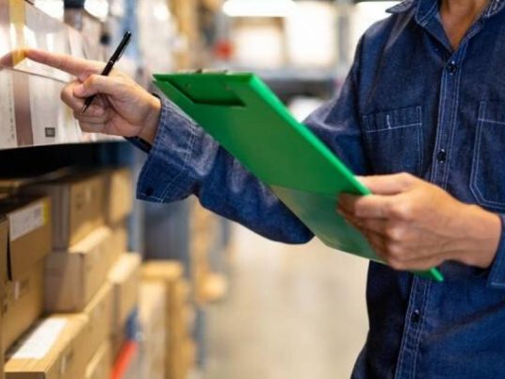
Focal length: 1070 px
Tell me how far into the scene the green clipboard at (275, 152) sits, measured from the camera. 95.8 cm.
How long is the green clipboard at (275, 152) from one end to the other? Maybe 32.0 cm.
